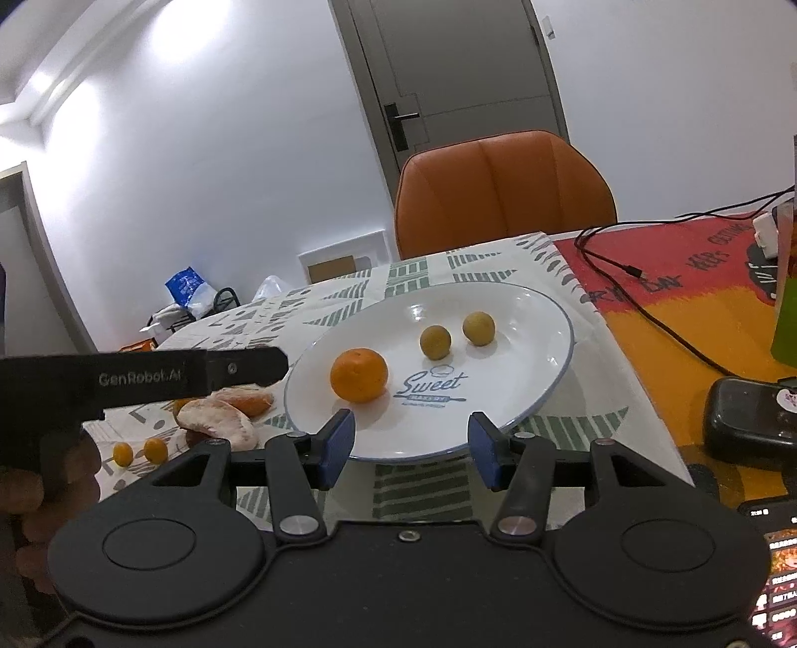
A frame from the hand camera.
> Which is the more compact object in reality, the small yellow-green fruit near x=477, y=327 or the small orange near x=358, y=374? Return JSON.
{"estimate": "small yellow-green fruit"}
> The white bowl near x=504, y=379 is fixed in place; which horizontal direction should the small orange near x=358, y=374 be shifted to reach it? Return JSON.
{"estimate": "right"}
> For the small yellow-green fruit near x=477, y=327 to reach the location of the small orange near x=358, y=374, what distances along the camera's left/right, up/down and forward/back are needed? Use centimeters. No need to be exact. Use signs: + is right and up and forward. Return JSON.
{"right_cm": -9, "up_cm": -3, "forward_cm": -3}
